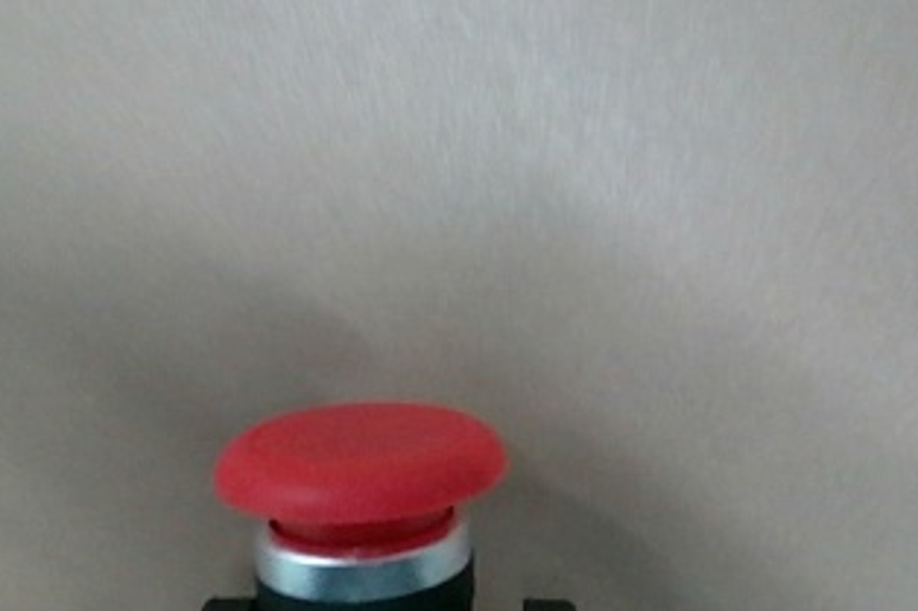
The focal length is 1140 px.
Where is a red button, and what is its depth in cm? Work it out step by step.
Location: (361, 477)
Endpoints: (214, 475), (504, 475)
Apparent size = 504 - 214 = 290 px
Actual size ≈ 3.6 cm
Distance = focal length * actual size / apparent size = 1140 * 3.6 / 290 = 14.2 cm
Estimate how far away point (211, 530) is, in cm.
18.3
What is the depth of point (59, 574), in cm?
18.4
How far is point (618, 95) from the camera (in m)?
0.18
